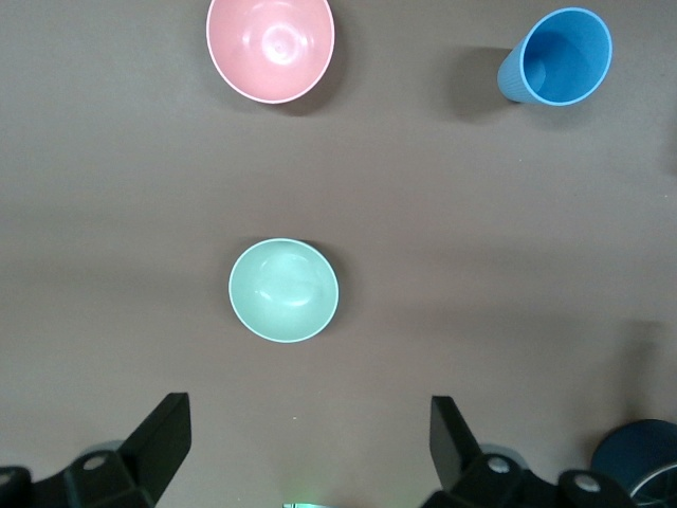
[request] Which vertical direction, in this photo, should the gripper move to close the distance between itself and the pink bowl near x=271, y=47?
[reply] up
[request] gripper left of the pink bowl near x=271, y=47? True or false?
[reply] false
[request] What's the sideways direction that gets the gripper in line with the green bowl near x=282, y=285?
[reply] left
[request] Should the pink bowl near x=271, y=47 go down or up in the frame in order to reach the green bowl near x=282, y=285?
[reply] down
[request] Does moving the gripper forward 70 cm result in the fingertips passing the pink bowl near x=271, y=47? True or false?
[reply] true
